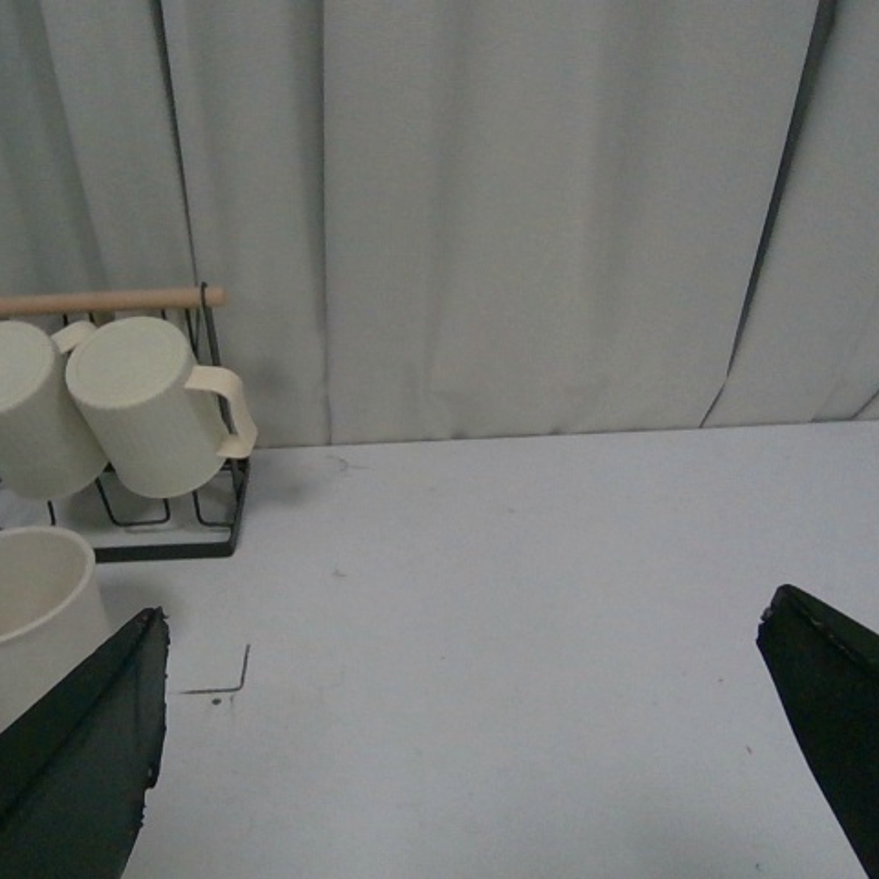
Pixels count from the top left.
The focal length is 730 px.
how far away is the small white glossy mug at (6, 608) from the camera in this shot
Reply in plain English.
Answer:
16.6 inches, roughly.
Along the approach direction, how far is the cup at (138, 383) past the fingertips? Reply in plain English.
Answer:
Around 12.2 inches forward.
How far does the small white glossy mug at (6, 608) sit to either side of the jaws? Reply in plain English.
Answer:
It comes to 8.8 inches left.
Determine if the cup at (138, 383) is positioned left of the end effector.
Answer:
Yes.
